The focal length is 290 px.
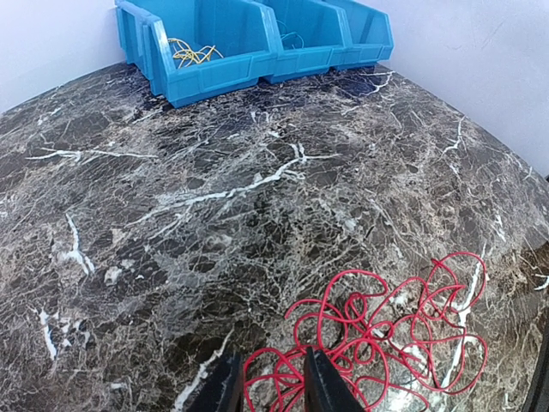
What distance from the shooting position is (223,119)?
0.33m

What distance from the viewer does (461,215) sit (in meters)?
0.28

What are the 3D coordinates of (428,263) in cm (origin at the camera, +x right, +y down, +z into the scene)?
(14.6, 5.0, 23.6)

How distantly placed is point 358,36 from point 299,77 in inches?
9.19

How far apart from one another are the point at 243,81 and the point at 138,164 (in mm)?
170

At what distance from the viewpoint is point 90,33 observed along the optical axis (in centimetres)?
37.0

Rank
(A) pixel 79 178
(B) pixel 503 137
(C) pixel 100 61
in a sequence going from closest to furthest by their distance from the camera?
(A) pixel 79 178
(C) pixel 100 61
(B) pixel 503 137

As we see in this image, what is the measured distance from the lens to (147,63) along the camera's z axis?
309mm

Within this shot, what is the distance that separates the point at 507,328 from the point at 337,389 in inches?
9.96

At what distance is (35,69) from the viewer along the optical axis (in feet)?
1.10

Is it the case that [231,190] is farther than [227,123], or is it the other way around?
[227,123]

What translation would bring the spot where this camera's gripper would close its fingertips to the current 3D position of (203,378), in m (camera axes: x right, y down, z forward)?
(-0.042, 0.053, 0.068)

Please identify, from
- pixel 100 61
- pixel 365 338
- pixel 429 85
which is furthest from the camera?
pixel 429 85

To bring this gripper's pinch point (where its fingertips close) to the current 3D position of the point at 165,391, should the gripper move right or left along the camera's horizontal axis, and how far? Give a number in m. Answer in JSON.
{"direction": "left", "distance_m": 0.066}

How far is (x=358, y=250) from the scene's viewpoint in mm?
238

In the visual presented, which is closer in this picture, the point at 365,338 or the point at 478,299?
the point at 365,338

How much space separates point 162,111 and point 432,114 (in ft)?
1.39

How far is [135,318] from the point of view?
17.8 cm

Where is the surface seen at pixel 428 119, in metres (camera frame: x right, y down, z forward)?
(0.261, -0.142, 0.414)

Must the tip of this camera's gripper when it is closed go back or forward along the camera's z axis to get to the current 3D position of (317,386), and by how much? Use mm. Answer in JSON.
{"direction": "back", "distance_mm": 24}

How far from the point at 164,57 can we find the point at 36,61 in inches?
11.01

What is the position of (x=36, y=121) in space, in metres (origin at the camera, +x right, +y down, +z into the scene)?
(-0.314, -0.117, 0.302)

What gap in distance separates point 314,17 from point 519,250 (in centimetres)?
46.7

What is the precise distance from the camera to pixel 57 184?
0.793 ft

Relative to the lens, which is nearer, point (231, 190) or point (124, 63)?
point (231, 190)

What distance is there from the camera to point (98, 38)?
38.7cm

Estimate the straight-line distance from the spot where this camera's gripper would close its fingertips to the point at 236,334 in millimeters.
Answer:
98
